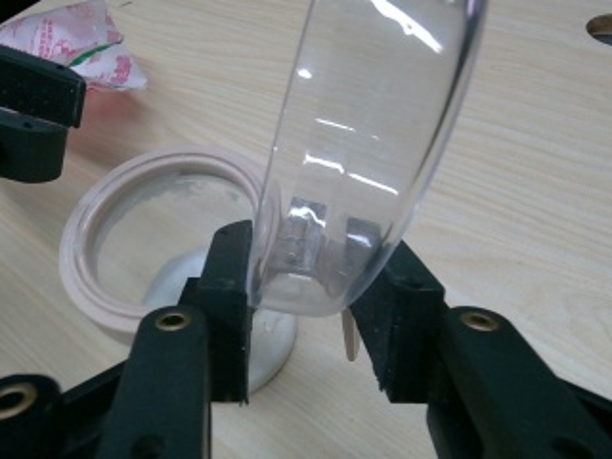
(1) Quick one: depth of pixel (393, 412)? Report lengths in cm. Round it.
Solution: 19
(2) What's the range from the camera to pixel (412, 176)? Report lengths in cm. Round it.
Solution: 7
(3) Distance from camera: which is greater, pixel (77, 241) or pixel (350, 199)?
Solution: pixel (77, 241)
